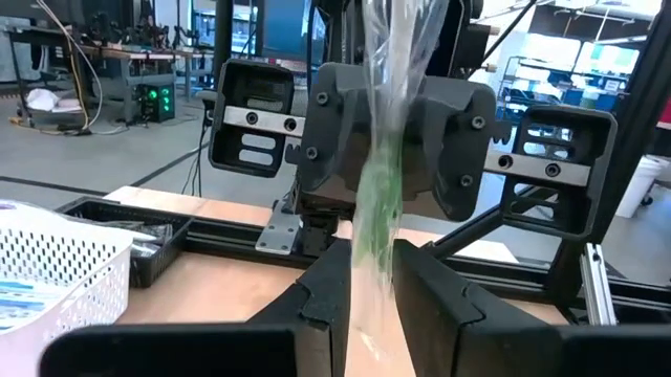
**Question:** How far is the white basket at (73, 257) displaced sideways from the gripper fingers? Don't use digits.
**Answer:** eleven inches left

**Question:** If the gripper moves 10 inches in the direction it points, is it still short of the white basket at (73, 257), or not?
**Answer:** no

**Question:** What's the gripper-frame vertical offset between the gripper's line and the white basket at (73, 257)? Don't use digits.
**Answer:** five inches down

